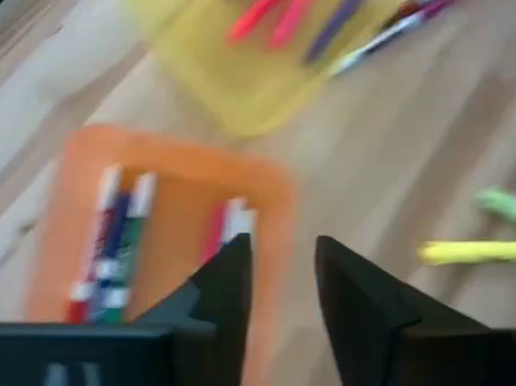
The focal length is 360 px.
What tool-frame translation puts the tip on the yellow bin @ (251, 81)? (Unit: millimetres)
Answer:
To get to the yellow bin: 16 mm left, 41 mm up and 183 mm forward.
For the green marker @ (496, 200), what's the left/right correction for the gripper? (Unit: millimetres)
Answer:
I'd say 186 mm right.
Am I, at my fingertips, closer than 300 mm to the yellow marker @ (439, 253)?
Answer:
Yes
